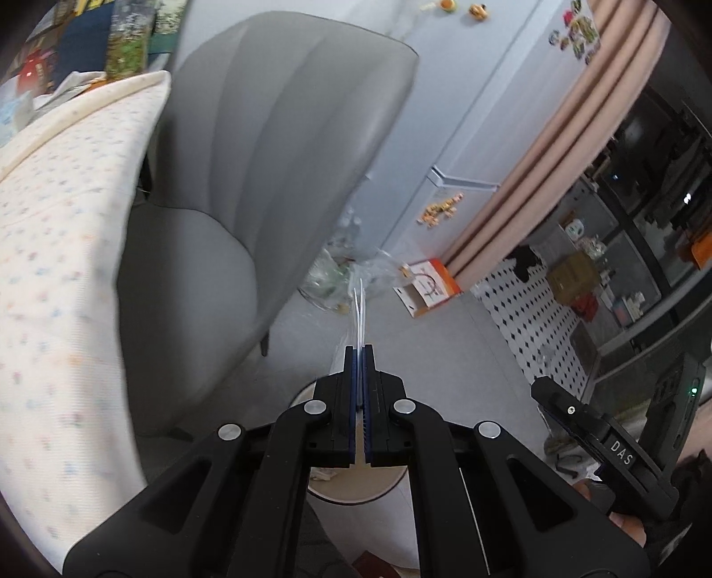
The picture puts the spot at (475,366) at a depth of 113cm.
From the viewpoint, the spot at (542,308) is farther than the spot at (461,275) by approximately 43cm.
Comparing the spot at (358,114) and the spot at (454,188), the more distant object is the spot at (454,188).
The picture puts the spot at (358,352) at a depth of 12cm.
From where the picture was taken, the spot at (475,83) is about 54cm away.
